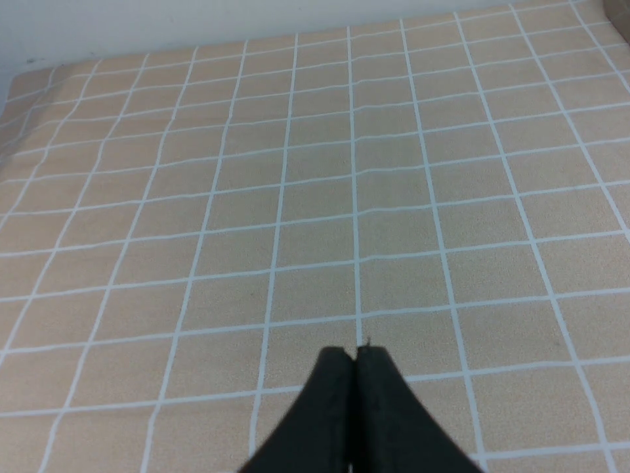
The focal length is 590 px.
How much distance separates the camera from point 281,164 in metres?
0.395

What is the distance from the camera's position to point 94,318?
32.0 centimetres

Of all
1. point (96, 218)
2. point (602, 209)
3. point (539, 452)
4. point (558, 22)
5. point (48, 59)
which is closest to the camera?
point (539, 452)

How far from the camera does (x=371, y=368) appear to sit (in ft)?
0.338

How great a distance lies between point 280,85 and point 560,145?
0.718 ft

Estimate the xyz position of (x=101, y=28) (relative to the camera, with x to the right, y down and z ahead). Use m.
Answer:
(-0.198, -0.193, 0.565)

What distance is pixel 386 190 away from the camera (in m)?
0.357

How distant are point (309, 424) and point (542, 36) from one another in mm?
451

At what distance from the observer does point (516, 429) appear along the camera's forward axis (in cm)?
23.6

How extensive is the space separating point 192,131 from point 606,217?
286 millimetres

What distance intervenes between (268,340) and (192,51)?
341 millimetres

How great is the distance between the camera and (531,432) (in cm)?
23.4

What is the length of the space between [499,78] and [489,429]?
27.5 cm

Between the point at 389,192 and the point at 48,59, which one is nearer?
the point at 389,192

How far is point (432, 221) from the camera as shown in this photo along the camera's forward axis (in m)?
0.332

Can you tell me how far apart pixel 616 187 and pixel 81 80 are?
1.440 ft

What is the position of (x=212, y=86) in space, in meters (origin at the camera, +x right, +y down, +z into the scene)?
(-0.083, -0.121, 0.486)

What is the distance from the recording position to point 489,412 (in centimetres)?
24.4

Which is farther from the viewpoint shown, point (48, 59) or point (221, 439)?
point (48, 59)

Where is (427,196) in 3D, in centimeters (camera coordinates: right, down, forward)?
(6.6, -2.3, 34.7)

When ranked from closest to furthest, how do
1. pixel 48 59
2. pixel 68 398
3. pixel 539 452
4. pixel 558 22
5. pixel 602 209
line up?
pixel 539 452, pixel 68 398, pixel 602 209, pixel 558 22, pixel 48 59

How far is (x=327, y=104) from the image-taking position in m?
0.438

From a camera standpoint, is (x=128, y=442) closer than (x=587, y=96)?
Yes
